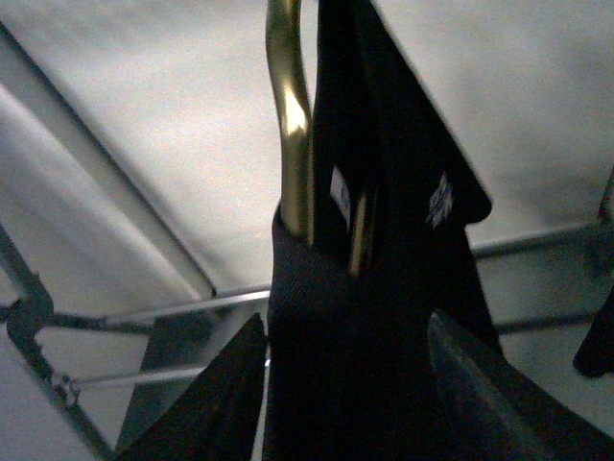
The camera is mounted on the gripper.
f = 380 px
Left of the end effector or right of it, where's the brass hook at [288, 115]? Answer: left
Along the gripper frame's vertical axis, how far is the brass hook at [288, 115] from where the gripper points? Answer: up: 4.7 cm
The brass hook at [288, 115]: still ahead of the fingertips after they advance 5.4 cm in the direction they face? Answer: no
